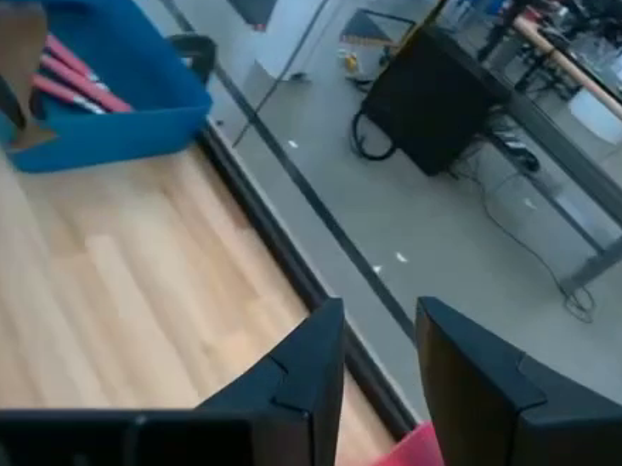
(1) nearer the camera? pixel <358, 379> or pixel <539, 321>
Solution: Pixel <358, 379>, it seems.
(2) Can you measure pixel <95, 383> to pixel <392, 168>, in m? Round it.
Solution: I get 2.1 m.
(3) How much further from the lens than pixel <467, 143> is pixel <359, 72>, in m? Round it.
Solution: 0.6 m.
(4) Straight-line distance, pixel <359, 72> to pixel <358, 379>, in m? Round it.
Solution: 2.8 m or so.
